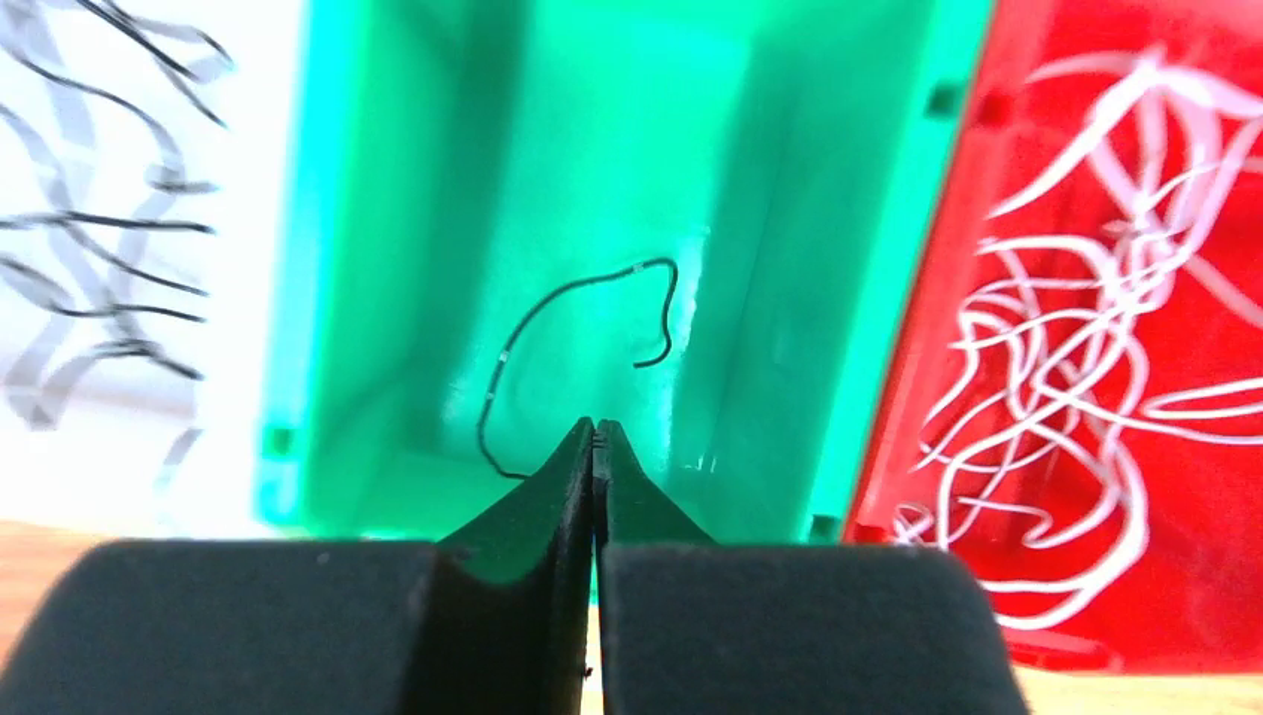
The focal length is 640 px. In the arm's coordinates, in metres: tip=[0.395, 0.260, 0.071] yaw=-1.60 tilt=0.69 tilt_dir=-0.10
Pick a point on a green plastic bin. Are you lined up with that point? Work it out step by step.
Green plastic bin: at (550, 140)
Where the gripper would land if lowered straight down: (596, 382)
Error right in the picture ≈ -0.014 m
Error up in the picture ≈ 0.074 m
Picture right, in the arm's axes = (cos(yaw), sin(yaw)) = (cos(-1.60), sin(-1.60)) = (-0.029, -1.000)
Picture up, in the arm's axes = (-sin(yaw), cos(yaw)) = (1.000, -0.029)
Move = error right * picture right + error up * picture up = -0.014 * (-0.029, -1.000) + 0.074 * (1.000, -0.029) = (0.074, 0.012) m
Target = tip + move = (0.395, 0.260) + (0.074, 0.012) = (0.469, 0.272) m
Length of the move = sqrt(0.074^2 + 0.012^2) = 0.075 m
Lined up (within 0.02 m)? 0.075 >= 0.02, so no
